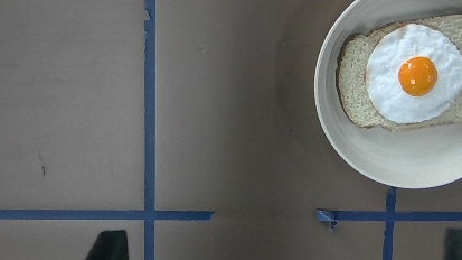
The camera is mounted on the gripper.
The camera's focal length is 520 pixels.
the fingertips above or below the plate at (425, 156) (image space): below
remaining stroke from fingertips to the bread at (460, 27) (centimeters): 33.0
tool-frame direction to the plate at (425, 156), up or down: down
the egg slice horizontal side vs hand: right
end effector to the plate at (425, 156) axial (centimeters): 34.3
